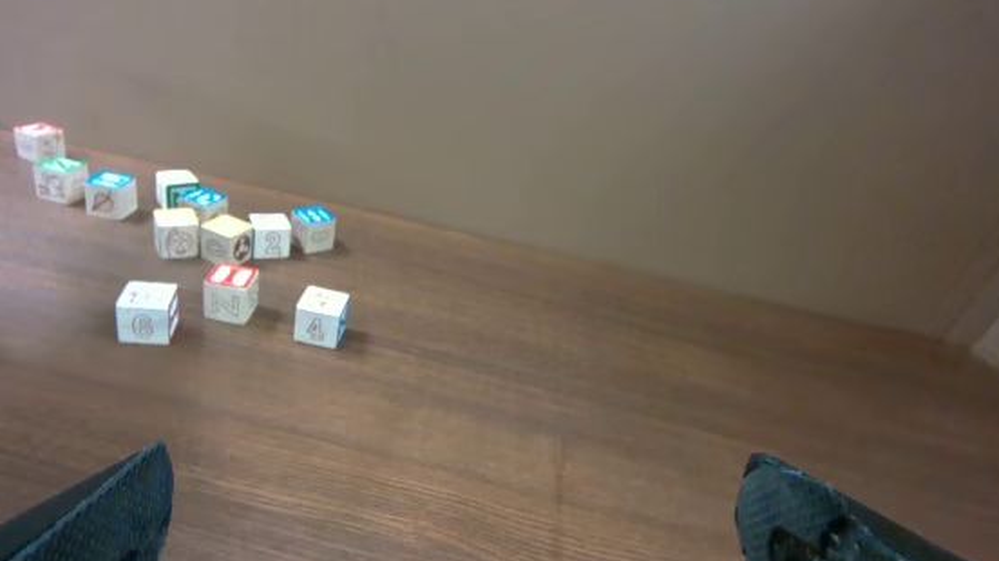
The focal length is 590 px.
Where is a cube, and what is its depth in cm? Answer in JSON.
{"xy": [145, 304], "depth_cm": 36.2}
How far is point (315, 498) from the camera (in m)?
0.30
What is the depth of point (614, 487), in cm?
34.6
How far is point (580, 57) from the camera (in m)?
0.55
